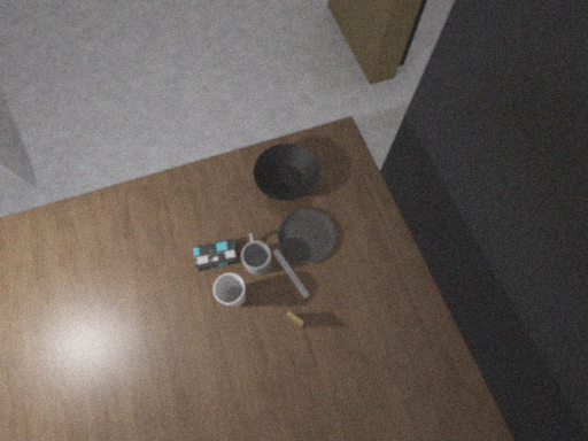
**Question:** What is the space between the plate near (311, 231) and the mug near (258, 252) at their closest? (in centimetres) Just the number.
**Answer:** 3.6

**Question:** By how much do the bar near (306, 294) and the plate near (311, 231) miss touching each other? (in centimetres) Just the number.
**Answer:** 1.1

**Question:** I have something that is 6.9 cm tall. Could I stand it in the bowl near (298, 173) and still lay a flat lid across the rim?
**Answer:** No.

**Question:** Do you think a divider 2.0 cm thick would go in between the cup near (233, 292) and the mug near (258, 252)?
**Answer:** Yes.

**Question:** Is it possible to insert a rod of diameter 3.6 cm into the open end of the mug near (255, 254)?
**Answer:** Yes.

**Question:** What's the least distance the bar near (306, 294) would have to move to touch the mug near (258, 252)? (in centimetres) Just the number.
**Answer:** 1.2

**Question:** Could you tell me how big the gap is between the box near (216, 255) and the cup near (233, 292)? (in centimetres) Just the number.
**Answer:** 6.0

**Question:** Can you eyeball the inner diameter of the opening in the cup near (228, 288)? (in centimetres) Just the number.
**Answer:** 6.9

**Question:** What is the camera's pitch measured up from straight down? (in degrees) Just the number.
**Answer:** 22

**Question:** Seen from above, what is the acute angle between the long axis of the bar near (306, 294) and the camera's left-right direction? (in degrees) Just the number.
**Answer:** 56

